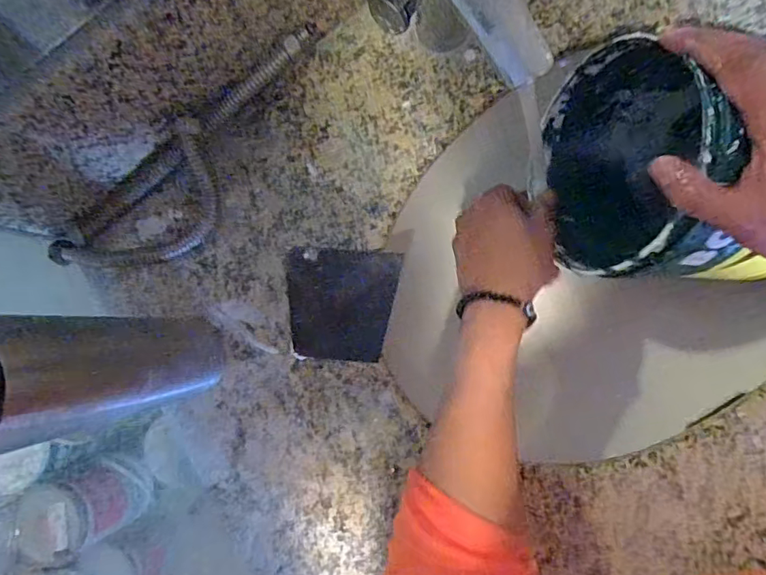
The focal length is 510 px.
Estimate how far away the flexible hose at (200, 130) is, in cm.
45.3
